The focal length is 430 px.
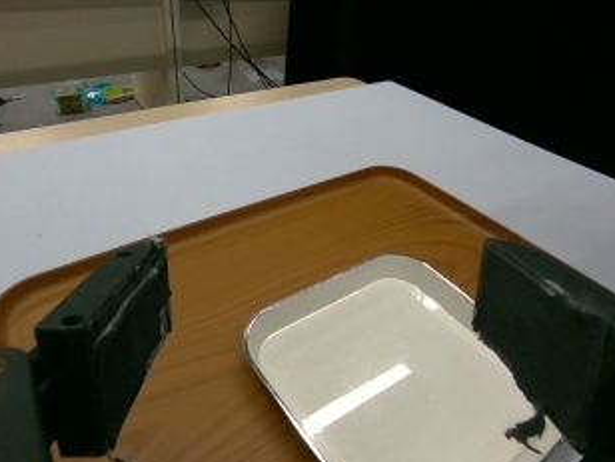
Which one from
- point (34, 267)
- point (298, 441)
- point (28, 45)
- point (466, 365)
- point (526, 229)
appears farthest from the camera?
point (28, 45)

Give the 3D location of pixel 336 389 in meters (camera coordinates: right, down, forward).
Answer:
(0.018, 0.098, 0.268)

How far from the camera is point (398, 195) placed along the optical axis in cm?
43.6

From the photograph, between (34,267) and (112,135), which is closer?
(34,267)

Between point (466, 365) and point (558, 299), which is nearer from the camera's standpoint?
point (558, 299)

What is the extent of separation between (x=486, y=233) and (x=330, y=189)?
0.489 ft

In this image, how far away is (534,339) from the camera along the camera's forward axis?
79 millimetres

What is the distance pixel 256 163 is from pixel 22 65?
1.326 metres

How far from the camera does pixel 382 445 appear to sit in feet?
0.791

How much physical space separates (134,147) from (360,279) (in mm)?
333

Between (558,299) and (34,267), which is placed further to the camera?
(34,267)

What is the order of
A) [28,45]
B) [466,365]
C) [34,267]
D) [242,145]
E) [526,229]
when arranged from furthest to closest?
1. [28,45]
2. [242,145]
3. [526,229]
4. [34,267]
5. [466,365]

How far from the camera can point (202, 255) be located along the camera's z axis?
35.6 cm

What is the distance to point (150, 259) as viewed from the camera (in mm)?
86

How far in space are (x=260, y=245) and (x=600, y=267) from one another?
287 mm

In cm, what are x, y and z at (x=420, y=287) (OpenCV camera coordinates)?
(8.7, 4.3, 33.9)

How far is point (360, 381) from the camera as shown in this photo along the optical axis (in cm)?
27.3

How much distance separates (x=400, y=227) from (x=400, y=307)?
9.2 cm

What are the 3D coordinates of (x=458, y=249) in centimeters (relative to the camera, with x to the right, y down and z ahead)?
(12.9, 1.5, 37.6)

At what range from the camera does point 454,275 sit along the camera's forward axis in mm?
350

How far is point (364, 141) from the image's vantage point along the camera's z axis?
53.8 centimetres

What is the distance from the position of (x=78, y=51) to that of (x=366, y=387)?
1594 mm

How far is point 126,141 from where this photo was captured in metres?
0.523
